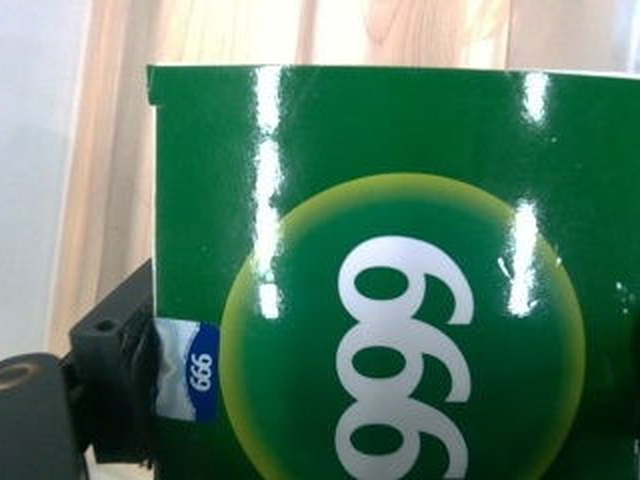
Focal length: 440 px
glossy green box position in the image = column 401, row 271
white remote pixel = not found
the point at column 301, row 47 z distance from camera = 8.2 inches
